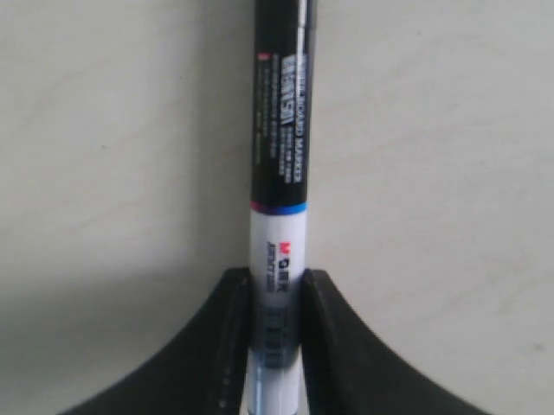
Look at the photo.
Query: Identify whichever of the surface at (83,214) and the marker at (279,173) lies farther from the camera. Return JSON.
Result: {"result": "surface at (83,214)"}
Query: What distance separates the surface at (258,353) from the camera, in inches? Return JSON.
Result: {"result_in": 4.3}
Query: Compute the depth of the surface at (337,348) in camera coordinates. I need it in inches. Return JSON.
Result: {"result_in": 3.1}
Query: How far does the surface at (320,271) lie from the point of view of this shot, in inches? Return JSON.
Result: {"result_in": 4.5}
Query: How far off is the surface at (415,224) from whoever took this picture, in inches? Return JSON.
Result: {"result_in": 5.0}
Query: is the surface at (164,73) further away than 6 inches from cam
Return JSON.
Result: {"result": false}
